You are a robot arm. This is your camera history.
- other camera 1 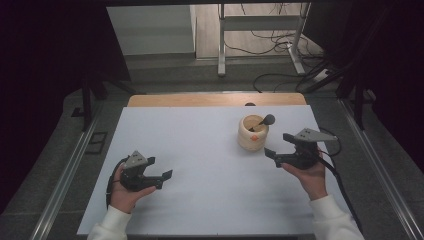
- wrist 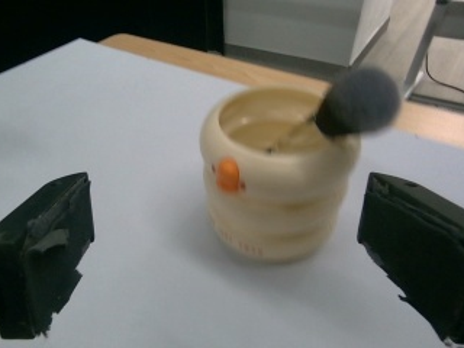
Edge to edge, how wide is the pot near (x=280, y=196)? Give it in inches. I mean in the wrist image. 3.9 inches
